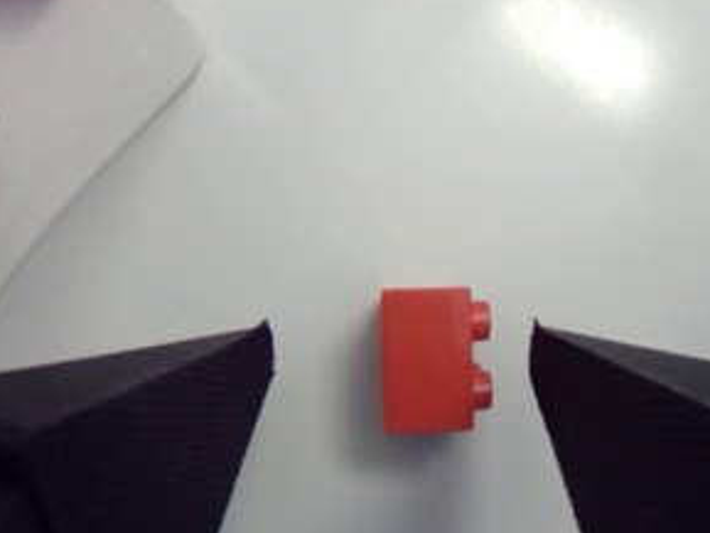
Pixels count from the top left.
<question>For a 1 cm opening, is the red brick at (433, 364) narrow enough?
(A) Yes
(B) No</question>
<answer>B</answer>
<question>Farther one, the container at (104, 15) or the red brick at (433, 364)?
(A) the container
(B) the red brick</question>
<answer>A</answer>
